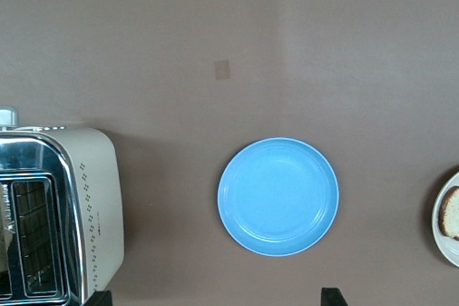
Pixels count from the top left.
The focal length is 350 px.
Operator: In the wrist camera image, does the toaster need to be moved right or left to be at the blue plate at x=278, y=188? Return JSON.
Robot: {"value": "right"}
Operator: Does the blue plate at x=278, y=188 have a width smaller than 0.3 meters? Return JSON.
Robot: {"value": true}
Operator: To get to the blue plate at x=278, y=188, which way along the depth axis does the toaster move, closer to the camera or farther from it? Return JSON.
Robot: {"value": "farther"}
